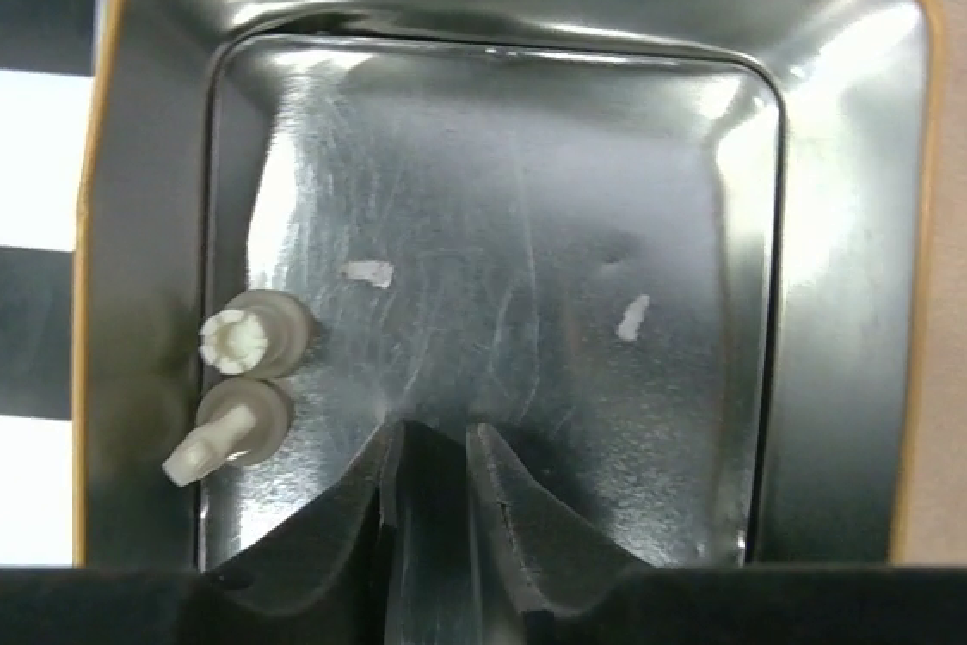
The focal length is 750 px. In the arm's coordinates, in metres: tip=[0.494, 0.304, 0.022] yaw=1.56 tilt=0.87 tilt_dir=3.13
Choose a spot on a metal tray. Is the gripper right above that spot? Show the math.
Metal tray: at (554, 152)
Going straight down, the gripper lands at: (436, 436)
Offset right in the image ≈ 0.024 m
Offset up in the image ≈ 0.056 m
Image right, in the arm's axes = (cos(yaw), sin(yaw)) = (cos(1.56), sin(1.56)) = (0.011, 1.000)
Image up, in the arm's axes = (-sin(yaw), cos(yaw)) = (-1.000, 0.011)
Move = offset right × image right + offset up × image up = 0.024 × (0.011, 1.000) + 0.056 × (-1.000, 0.011) = (-0.056, 0.025) m
New position = tip + move = (0.494, 0.304) + (-0.056, 0.025) = (0.438, 0.329) m
Length of the move = √((-0.056)² + 0.025²) = 0.061 m
Lined up (within 0.02 m)? 0.061 ≥ 0.02, so no
